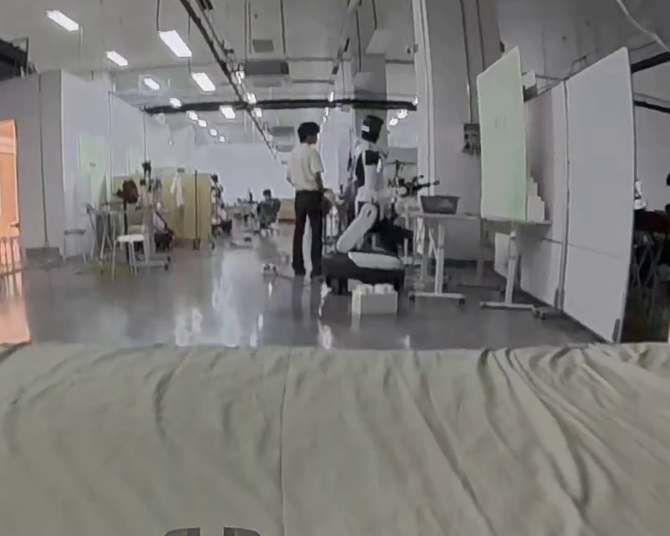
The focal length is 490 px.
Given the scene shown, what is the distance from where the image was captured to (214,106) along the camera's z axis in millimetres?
6976

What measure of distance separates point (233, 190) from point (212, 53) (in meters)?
2.281

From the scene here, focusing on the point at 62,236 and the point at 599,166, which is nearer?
the point at 599,166

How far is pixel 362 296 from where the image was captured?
3.558m

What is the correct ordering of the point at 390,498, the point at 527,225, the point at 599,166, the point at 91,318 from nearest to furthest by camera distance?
1. the point at 390,498
2. the point at 599,166
3. the point at 91,318
4. the point at 527,225

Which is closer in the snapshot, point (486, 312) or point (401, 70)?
point (486, 312)

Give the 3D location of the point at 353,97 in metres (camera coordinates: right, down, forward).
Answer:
(0.354, -2.571, 7.215)

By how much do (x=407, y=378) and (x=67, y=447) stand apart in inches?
23.48

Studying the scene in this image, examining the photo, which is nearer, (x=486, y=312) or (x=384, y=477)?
(x=384, y=477)

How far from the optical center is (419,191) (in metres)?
4.851

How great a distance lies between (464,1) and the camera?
223.72 inches

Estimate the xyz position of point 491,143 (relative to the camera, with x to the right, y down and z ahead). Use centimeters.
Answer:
(147.4, -114.1, 436.5)

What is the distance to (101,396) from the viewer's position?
71.1 cm

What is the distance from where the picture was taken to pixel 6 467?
460 mm

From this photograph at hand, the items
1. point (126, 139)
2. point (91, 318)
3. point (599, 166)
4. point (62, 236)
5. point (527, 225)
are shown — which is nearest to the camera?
point (599, 166)

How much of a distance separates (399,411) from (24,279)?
5.562 metres

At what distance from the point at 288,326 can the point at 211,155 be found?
179.02 inches

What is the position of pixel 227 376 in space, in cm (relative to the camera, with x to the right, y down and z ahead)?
(-19.2, 19.8, 85.7)

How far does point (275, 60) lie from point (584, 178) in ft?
18.606

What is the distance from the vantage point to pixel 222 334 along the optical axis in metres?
3.065

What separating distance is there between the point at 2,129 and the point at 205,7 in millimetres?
3635

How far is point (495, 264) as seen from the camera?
5275mm

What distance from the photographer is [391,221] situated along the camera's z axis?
4.550m
